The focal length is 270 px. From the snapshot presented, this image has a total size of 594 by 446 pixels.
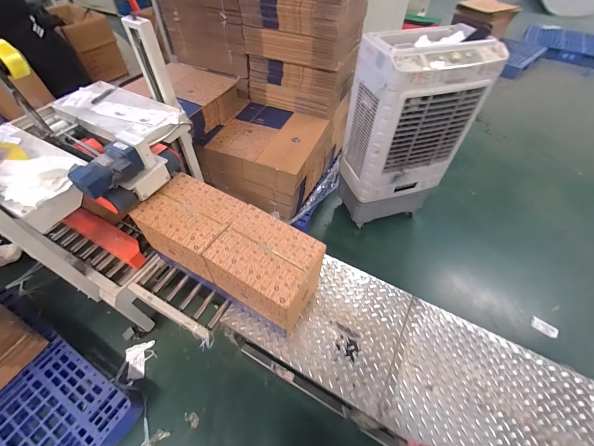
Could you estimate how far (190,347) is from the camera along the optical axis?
1431 millimetres

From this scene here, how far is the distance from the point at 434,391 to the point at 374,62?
1343 mm

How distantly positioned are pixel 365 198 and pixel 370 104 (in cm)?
53.4

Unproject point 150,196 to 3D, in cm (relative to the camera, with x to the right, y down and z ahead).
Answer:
(-55.5, -9.8, 101.8)

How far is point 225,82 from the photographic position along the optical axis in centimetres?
171.2

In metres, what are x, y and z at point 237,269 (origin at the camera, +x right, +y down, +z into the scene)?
(-0.193, 0.148, 0.867)

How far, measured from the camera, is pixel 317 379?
3.203 ft

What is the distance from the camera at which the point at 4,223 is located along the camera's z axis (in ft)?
2.858

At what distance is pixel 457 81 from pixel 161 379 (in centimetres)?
195.6

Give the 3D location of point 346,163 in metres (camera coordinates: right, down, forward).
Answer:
(0.318, -0.379, 1.726)

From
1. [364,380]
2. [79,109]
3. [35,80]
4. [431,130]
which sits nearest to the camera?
[364,380]

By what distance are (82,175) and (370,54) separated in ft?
3.989

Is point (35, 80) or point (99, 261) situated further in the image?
point (35, 80)

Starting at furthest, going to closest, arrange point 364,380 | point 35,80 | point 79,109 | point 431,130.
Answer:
point 35,80 → point 431,130 → point 79,109 → point 364,380

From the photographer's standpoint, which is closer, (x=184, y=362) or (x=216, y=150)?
(x=184, y=362)

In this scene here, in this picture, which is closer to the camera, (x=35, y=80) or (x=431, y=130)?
(x=431, y=130)

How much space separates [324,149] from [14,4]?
1.863 meters

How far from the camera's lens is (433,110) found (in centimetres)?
124.7

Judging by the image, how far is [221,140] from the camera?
161.8cm

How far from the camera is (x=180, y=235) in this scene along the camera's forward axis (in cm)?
93.6

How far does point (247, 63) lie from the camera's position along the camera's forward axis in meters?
1.691

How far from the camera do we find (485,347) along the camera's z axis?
1071 millimetres

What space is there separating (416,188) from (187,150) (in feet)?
4.537
